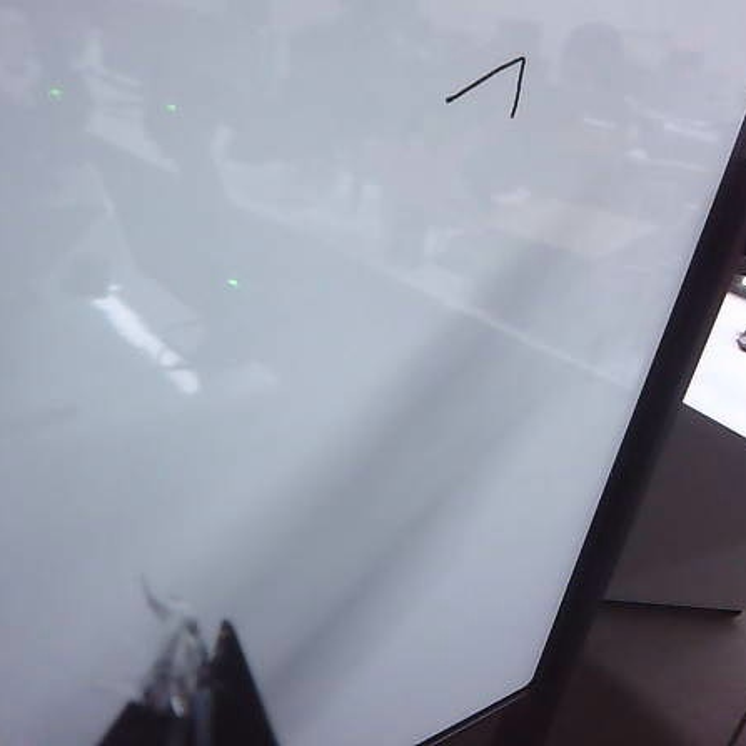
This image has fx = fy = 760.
(1) What's the straight-line gap from fingertip to the thin black two-stroke angle seen at [489, 85]? A rough figure will do.
Solution: About 34 centimeters
